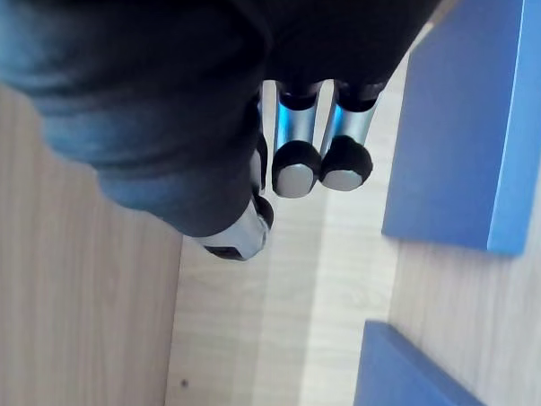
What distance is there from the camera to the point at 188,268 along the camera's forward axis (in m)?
0.40

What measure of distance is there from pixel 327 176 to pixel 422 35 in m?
0.37

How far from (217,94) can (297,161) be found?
6.4cm

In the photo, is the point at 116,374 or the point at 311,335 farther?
the point at 311,335

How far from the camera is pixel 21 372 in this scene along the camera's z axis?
15.0 centimetres

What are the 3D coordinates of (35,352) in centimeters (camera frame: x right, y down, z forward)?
(-15.4, 9.8, 16.2)

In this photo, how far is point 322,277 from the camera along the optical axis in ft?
1.44

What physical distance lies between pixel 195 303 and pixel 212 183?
0.39 m

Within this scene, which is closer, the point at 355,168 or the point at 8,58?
the point at 8,58

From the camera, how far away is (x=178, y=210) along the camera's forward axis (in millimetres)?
63

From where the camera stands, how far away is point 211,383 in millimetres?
399

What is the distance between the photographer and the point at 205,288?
0.40m

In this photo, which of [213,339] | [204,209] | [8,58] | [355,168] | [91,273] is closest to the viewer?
[8,58]

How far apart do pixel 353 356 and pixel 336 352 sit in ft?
0.09

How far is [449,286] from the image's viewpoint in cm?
32.2

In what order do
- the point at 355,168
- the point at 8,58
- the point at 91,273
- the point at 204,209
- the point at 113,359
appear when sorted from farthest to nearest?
1. the point at 113,359
2. the point at 91,273
3. the point at 355,168
4. the point at 204,209
5. the point at 8,58

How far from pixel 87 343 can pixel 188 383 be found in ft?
0.80

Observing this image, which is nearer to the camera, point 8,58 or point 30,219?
point 8,58

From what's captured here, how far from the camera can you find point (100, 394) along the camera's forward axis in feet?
0.77

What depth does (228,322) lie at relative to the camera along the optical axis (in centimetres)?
40.6

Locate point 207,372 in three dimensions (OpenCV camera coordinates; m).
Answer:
(-0.097, 0.262, 0.399)

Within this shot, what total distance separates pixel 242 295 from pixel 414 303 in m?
0.25

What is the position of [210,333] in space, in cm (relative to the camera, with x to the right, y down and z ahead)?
(-9.3, 20.1, 40.1)
